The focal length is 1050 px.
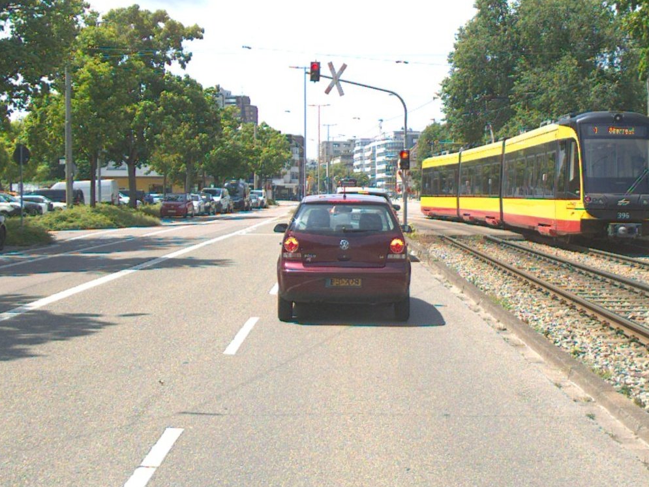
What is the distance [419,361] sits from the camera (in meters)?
9.62

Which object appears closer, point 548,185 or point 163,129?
point 548,185

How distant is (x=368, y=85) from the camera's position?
1639 inches

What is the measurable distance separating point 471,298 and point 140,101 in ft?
170

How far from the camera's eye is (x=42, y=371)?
29.8 feet

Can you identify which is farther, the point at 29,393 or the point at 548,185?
the point at 548,185

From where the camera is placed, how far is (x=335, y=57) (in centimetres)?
4140

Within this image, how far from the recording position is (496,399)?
7.79 metres

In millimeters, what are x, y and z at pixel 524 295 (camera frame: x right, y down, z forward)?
(3077, 763, 16163)

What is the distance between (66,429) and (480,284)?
10.9m

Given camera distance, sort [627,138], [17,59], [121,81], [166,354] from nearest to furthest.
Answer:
[166,354] → [627,138] → [17,59] → [121,81]

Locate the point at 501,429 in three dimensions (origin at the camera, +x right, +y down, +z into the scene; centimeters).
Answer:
(115, 115, 689)

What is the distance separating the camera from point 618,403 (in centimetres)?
751

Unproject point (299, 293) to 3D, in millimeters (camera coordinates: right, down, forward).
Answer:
(-285, 549, 12227)

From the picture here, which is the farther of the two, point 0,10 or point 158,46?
point 158,46

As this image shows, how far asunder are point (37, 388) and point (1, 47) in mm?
25011

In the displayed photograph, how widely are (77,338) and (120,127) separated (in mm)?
42533

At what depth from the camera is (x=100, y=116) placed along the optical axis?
53021 mm

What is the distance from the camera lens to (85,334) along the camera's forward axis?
11.3 m

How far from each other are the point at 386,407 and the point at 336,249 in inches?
188

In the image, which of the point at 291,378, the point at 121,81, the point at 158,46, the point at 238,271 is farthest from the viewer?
the point at 158,46

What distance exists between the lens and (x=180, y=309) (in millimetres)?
13861

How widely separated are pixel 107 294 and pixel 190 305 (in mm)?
2088
